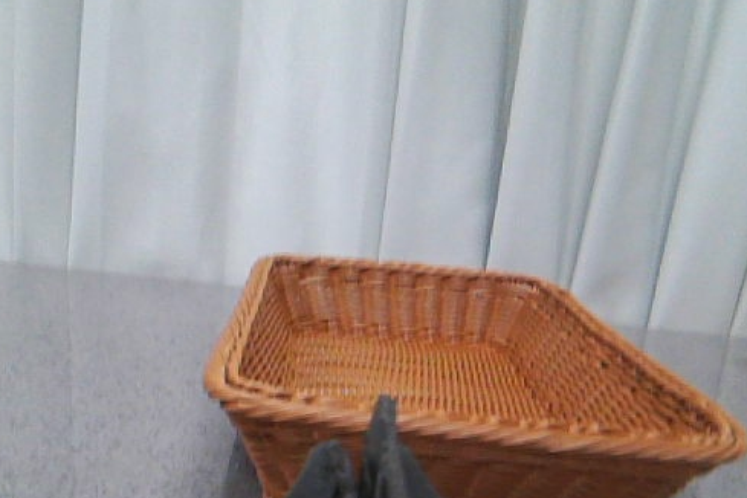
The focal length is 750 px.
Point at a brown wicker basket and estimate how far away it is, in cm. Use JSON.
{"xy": [474, 385], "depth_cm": 52.4}
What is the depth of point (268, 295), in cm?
52.7
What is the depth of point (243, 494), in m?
0.363
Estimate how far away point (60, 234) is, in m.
0.764
